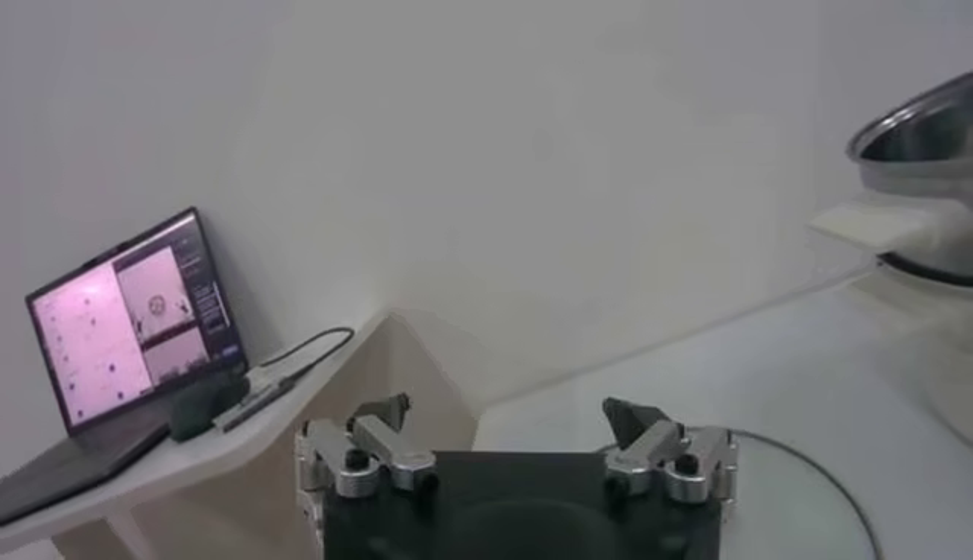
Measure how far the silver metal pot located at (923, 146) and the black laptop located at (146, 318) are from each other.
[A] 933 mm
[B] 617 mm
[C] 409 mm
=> [A]
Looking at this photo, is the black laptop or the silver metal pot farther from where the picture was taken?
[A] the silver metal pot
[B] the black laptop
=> [B]
